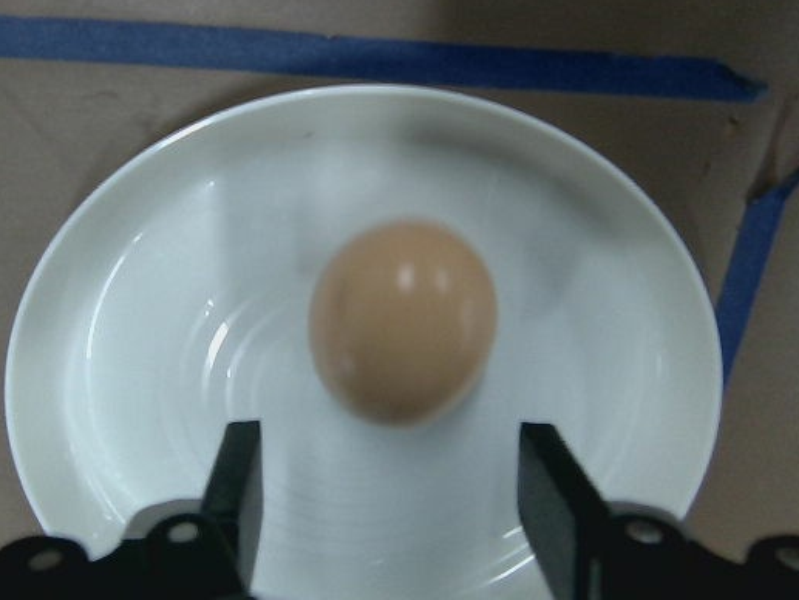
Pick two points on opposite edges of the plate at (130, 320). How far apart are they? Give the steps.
True size ≈ 18.0 cm
Edge pixels: (10, 342), (717, 342)
Size in the image = 717 - 10 = 707 px
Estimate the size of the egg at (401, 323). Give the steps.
True size ≈ 5.0 cm
Edge pixels: (309, 323), (496, 323)
Size in the image = 496 - 309 = 187 px
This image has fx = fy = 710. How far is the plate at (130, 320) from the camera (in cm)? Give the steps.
Distance from the camera = focal length × true size / size in the image = 710 × 18.0 / 707 = 18.1 cm
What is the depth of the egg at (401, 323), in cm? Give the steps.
Distance from the camera = focal length × true size / size in the image = 710 × 5.0 / 187 = 19.0 cm
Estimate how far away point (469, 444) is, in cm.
20.7
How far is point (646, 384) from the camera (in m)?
0.195
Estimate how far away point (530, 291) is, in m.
0.188
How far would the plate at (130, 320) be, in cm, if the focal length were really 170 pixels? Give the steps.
Distance from the camera = focal length × true size / size in the image = 170 × 18.0 / 707 = 4.3 cm
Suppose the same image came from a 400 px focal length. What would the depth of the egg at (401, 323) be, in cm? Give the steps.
Distance from the camera = focal length × true size / size in the image = 400 × 5.0 / 187 = 10.7 cm
